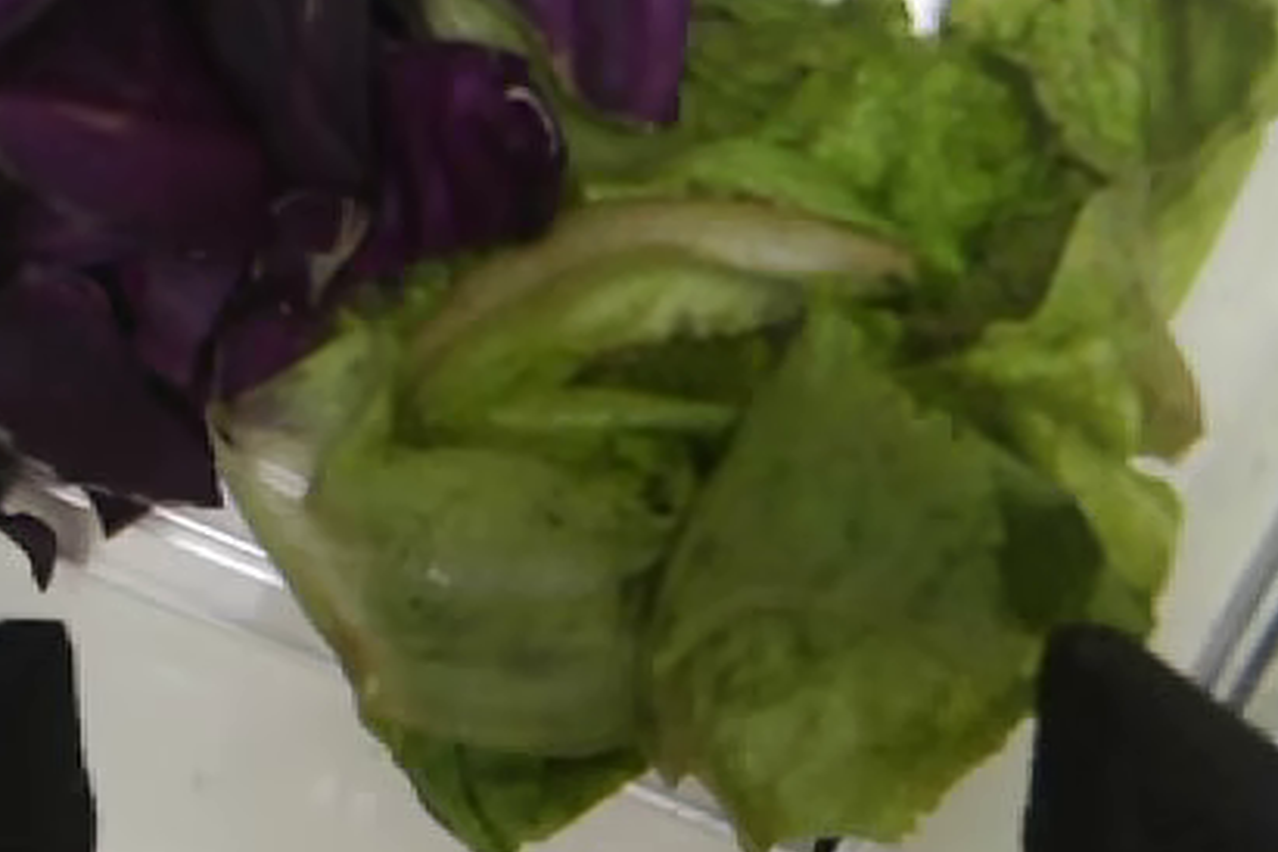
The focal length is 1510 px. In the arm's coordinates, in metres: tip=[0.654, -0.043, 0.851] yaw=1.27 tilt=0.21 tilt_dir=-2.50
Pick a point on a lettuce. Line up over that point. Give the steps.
Lettuce: pixel (803, 527)
Going straight down, the gripper lands at: (614, 567)
Error right in the picture ≈ 0.019 m
Error up in the picture ≈ 0.008 m
Picture right, in the arm's axes = (cos(yaw), sin(yaw)) = (cos(1.27), sin(1.27)) = (0.296, 0.955)
Picture up, in the arm's axes = (-sin(yaw), cos(yaw)) = (-0.955, 0.296)
Move = error right × picture right + error up × picture up = 0.019 × (0.296, 0.955) + 0.008 × (-0.955, 0.296) = (-0.002, 0.021) m
Target = tip + move = (0.654, -0.043) + (-0.002, 0.021) = (0.652, -0.022) m
Distance to move = √((-0.002)² + 0.021²) = 0.021 m
Lined up before the move (within 0.02 m)? 0.021 ≥ 0.02, so no
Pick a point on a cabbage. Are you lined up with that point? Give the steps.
Cabbage: pixel (29, 91)
Going straight down, the gripper lands at: (614, 567)
Error right in the picture ≈ -0.056 m
Error up in the picture ≈ 0.046 m
Picture right, in the arm's axes = (cos(yaw), sin(yaw)) = (cos(1.27), sin(1.27)) = (0.296, 0.955)
Picture up, in the arm's axes = (-sin(yaw), cos(yaw)) = (-0.955, 0.296)
Move = error right × picture right + error up × picture up = -0.056 × (0.296, 0.955) + 0.046 × (-0.955, 0.296) = (-0.061, -0.040) m
Target = tip + move = (0.654, -0.043) + (-0.061, -0.040) = (0.593, -0.083) m
Distance to move = √((-0.061)² + (-0.040)²) = 0.073 m
Lined up (within 0.02 m)? 0.073 ≥ 0.02, so no
